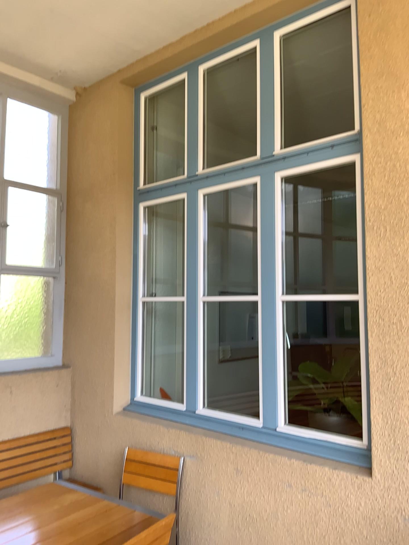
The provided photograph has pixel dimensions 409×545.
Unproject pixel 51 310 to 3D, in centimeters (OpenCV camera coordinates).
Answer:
(-130, 38, 388)

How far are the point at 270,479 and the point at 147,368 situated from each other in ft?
5.07

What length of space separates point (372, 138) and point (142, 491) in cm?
259

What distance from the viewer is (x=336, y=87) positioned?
368 centimetres

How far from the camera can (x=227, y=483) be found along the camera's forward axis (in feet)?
8.59

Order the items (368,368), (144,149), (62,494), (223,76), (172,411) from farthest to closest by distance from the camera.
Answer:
(144,149) > (223,76) > (172,411) > (62,494) > (368,368)

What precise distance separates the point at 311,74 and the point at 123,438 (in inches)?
120

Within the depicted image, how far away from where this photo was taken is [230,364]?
182 inches

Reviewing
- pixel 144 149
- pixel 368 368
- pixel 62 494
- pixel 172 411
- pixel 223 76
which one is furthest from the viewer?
pixel 144 149

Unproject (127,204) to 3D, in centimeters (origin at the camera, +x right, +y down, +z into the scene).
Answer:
(-57, -47, 342)

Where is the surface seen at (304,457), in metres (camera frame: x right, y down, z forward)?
(0.52, 0.99, 2.36)

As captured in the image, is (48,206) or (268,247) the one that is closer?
(268,247)

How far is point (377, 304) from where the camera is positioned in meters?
2.11

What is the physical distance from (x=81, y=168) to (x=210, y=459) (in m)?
2.51

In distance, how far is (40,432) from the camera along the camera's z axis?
135 inches

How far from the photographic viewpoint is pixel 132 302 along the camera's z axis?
11.3ft

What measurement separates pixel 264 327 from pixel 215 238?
6.51 ft

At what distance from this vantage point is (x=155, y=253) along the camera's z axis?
3826 millimetres

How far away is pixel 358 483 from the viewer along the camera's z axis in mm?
2152

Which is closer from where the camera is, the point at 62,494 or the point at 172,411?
the point at 62,494

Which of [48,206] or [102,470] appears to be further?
[48,206]

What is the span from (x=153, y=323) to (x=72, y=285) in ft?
2.42

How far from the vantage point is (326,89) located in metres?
3.70
